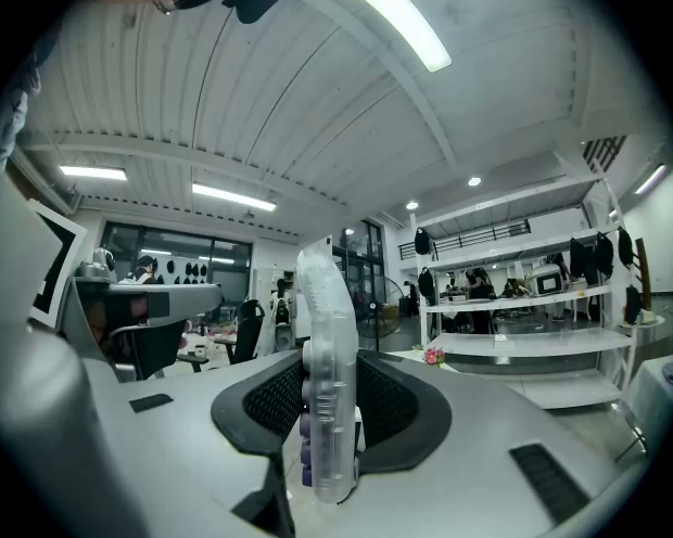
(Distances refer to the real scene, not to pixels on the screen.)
Q: Checking: how far is the spot at pixel (308, 222) from the spot at pixel (276, 202)? Round it.
A: roughly 3 feet
Q: Which has more distance from the camera: the spot at pixel (308, 222) or the spot at pixel (449, 343)?
A: the spot at pixel (308, 222)
Q: Give me the depth of the spot at pixel (379, 260). Round it.
A: roughly 24 feet
Q: What's the depth of the spot at pixel (276, 202) in this frame? Round it.
A: roughly 9 feet
